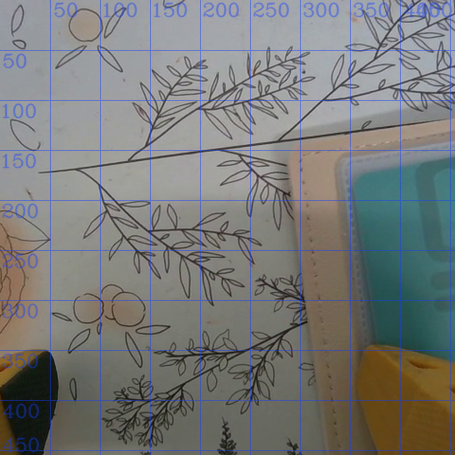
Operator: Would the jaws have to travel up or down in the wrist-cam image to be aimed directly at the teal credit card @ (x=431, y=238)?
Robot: To point straight at the teal credit card @ (x=431, y=238), the robot's hand shifts in its camera picture up.
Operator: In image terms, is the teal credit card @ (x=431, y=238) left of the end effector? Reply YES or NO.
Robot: NO
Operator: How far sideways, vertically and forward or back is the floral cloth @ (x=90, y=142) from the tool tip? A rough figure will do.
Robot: Along the gripper's own axes, the floral cloth @ (x=90, y=142) is offset from the fingertips by 3 cm left, 5 cm up and 3 cm forward.
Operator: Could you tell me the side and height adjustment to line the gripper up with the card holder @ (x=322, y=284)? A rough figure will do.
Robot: In the plane at right angles to the fingers, the tool must move to align with the card holder @ (x=322, y=284) by 3 cm right and 2 cm up.
